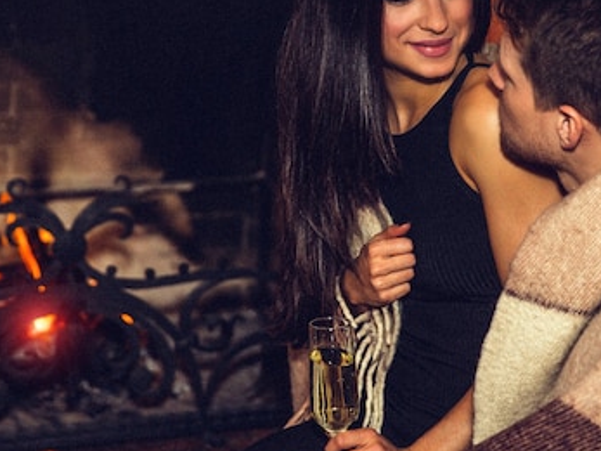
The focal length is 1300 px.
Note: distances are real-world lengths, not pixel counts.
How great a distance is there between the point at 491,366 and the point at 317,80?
0.78 m

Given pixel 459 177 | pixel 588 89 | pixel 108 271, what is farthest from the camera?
pixel 108 271

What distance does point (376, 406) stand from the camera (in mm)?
2499

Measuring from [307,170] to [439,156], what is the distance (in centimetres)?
31

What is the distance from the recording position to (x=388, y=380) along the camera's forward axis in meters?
2.52

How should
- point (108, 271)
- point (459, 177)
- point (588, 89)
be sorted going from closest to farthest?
point (588, 89), point (459, 177), point (108, 271)

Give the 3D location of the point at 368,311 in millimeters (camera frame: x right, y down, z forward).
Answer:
(131, 166, 2520)

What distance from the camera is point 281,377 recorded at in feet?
12.0

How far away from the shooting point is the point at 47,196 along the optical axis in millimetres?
3639

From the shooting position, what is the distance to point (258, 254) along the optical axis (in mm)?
3820

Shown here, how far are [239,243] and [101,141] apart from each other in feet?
1.70

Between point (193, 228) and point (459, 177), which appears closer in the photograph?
point (459, 177)

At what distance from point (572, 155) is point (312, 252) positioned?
29.6 inches

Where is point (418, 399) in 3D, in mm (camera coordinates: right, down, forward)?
(222, 327, 2454)

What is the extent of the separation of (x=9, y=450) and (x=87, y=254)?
64cm

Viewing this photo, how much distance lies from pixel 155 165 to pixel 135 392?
0.65 meters

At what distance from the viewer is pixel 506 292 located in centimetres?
190

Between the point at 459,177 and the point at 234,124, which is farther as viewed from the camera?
the point at 234,124

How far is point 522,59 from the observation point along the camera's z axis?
76.2 inches

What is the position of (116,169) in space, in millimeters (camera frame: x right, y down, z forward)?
(-519, -159, 3663)

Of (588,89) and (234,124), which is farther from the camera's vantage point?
(234,124)

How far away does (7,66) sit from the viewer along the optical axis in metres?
3.48

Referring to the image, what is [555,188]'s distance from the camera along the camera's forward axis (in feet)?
7.27
